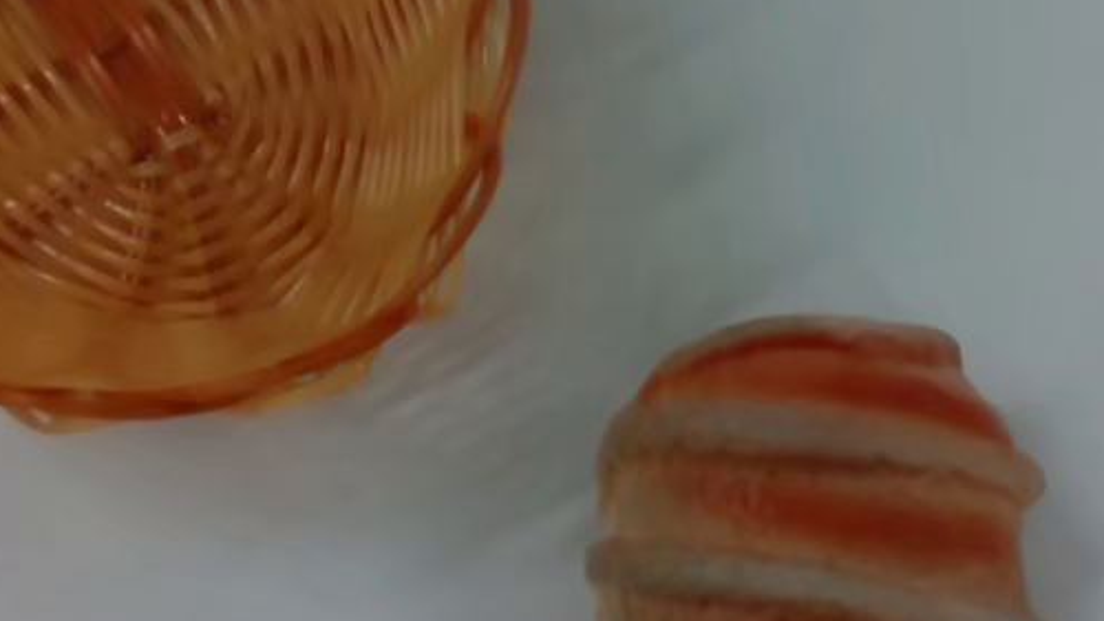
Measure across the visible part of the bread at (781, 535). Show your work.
True size ≈ 5.5 cm
Edge pixels: (601, 535), (1023, 535)
Size in pixels = 1023 − 601 = 422 px
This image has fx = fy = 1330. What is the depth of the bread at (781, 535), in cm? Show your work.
Depth = focal length × true size ÷ size in pixels = 1330 × 5.5 ÷ 422 = 17.3 cm
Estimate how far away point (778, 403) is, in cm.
17.8
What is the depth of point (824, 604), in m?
0.166
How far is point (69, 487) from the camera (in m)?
0.216
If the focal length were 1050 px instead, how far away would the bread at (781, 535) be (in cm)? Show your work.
Depth = focal length × true size ÷ size in pixels = 1050 × 5.5 ÷ 422 = 13.7 cm
